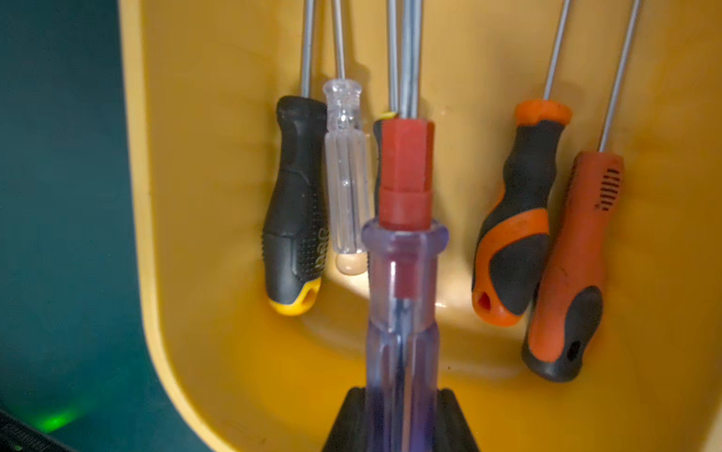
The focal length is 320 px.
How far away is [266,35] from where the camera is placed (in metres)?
0.123

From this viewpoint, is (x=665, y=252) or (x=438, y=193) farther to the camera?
(x=438, y=193)

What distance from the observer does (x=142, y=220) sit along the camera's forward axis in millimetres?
95

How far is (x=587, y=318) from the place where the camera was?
0.108 meters

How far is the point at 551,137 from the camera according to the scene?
0.110 meters

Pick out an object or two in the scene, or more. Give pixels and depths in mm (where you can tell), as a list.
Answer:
- purple-handled screwdriver (402,295)
- yellow box (225,369): 119 mm

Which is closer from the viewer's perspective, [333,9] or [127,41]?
[127,41]

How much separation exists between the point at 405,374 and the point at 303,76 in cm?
11.5

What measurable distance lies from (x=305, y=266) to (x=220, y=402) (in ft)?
0.172

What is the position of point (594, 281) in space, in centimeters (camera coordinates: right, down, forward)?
(8.5, 1.9, 10.8)

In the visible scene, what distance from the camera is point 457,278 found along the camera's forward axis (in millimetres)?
145

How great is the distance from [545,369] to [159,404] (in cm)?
22.2

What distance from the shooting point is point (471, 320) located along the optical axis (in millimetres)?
144

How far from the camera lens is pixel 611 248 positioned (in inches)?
4.42

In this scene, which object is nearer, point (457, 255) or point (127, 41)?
point (127, 41)

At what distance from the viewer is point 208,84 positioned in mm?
104

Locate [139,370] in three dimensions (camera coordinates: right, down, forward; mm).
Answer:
(-136, 83, 205)

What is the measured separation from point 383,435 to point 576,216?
9.7cm
